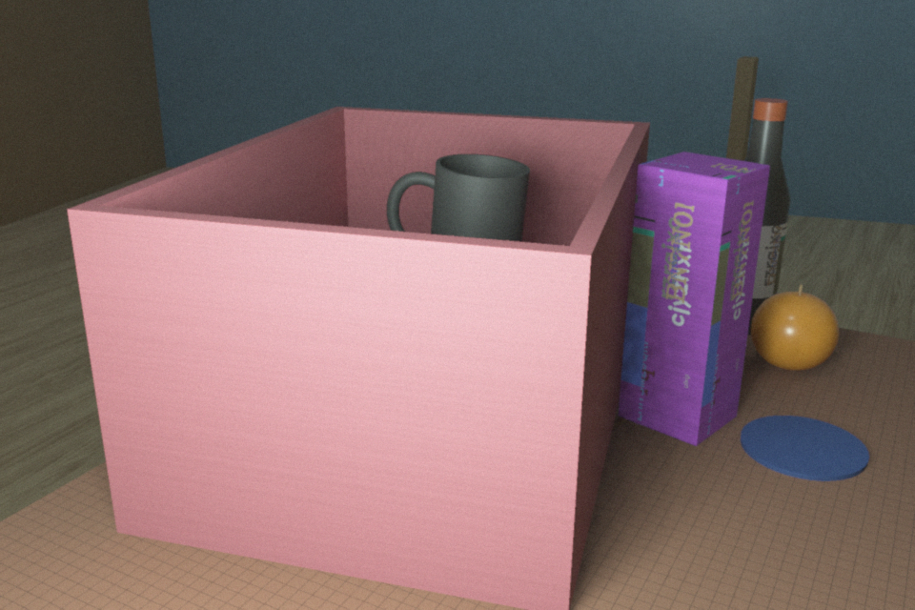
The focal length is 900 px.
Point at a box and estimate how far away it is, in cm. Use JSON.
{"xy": [690, 292], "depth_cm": 67.1}
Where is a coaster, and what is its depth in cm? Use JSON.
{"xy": [804, 448], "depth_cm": 69.6}
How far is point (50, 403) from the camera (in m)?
2.36
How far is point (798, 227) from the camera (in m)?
3.96
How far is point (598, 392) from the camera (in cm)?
56.3
